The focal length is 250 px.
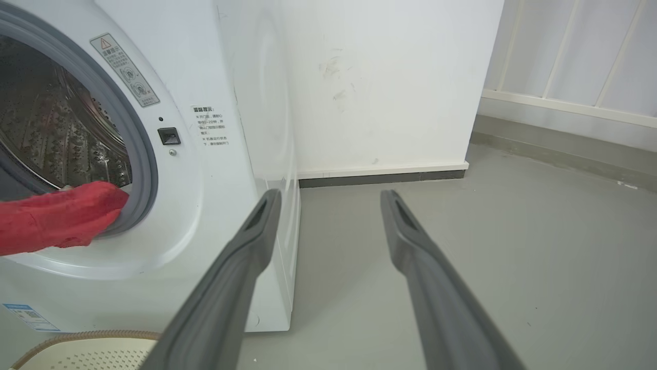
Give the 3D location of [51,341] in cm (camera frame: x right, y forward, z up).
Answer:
(-49.4, 42.0, -28.9)

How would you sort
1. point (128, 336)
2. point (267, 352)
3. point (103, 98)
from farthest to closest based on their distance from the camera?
point (267, 352)
point (128, 336)
point (103, 98)

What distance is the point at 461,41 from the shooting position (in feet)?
2.613

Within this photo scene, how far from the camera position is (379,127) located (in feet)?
3.110

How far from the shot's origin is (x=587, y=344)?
516 millimetres

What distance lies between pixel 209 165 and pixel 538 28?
5.142ft

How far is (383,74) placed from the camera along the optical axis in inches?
33.46

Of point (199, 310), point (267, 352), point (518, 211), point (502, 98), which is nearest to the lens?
point (199, 310)

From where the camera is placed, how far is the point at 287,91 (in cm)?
74.5

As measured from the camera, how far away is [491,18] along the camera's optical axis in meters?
0.761

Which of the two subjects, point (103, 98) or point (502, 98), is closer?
point (103, 98)

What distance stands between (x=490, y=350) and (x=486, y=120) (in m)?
1.719

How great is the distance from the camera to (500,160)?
3.918 ft

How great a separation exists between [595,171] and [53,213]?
1.701 m

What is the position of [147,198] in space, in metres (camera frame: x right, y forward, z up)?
(-0.267, 0.373, -0.026)

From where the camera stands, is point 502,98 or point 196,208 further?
point 502,98

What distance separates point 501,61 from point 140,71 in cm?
159.4

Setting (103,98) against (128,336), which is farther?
(128,336)

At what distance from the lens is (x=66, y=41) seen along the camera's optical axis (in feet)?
0.855

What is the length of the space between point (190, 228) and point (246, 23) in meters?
0.311

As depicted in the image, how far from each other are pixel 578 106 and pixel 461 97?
81.9 centimetres

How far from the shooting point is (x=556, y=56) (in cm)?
115.3

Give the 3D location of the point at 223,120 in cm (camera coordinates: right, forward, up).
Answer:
(-11.9, 29.4, 7.0)
